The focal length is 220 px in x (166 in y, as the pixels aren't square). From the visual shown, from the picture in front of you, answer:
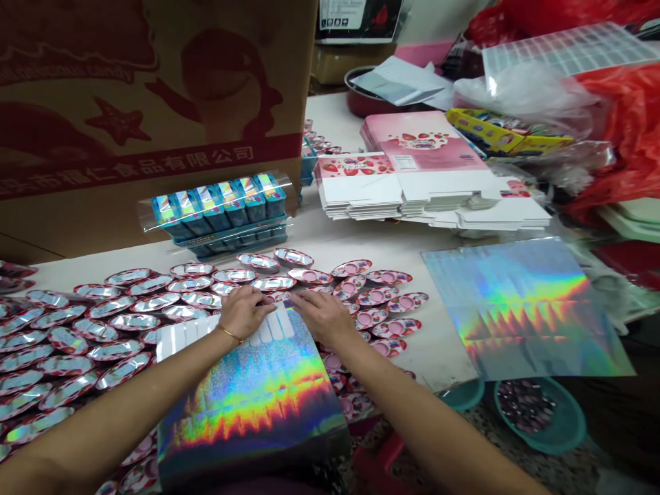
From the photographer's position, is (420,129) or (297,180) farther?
(420,129)

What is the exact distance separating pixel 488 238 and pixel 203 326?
67.8cm

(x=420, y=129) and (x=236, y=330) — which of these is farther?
(x=420, y=129)

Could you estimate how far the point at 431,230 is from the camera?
65.2 cm

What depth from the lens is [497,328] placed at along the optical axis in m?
0.55

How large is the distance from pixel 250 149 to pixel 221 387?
49.0 centimetres

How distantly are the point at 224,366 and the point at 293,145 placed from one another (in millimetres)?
486

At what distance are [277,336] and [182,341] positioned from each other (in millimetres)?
162

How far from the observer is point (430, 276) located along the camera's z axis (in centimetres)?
57.7

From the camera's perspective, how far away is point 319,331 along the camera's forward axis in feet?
1.10

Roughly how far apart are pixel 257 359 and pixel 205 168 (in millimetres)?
427

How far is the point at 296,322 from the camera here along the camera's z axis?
1.265ft

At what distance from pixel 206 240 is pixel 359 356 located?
35.1 centimetres

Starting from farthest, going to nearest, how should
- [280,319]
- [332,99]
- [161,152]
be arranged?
[332,99], [280,319], [161,152]

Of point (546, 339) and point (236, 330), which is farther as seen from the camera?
point (546, 339)

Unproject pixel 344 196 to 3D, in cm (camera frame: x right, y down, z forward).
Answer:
(2.3, -13.3, 44.7)

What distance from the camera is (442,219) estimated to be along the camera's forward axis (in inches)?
20.45

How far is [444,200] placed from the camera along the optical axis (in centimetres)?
49.5

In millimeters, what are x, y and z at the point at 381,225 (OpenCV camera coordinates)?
(128, -76, 622)

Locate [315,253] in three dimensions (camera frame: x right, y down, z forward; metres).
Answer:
(-0.041, 0.020, 0.543)

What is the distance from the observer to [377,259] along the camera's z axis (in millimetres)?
571

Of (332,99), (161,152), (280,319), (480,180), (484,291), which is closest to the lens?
(161,152)

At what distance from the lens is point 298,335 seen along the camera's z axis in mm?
374
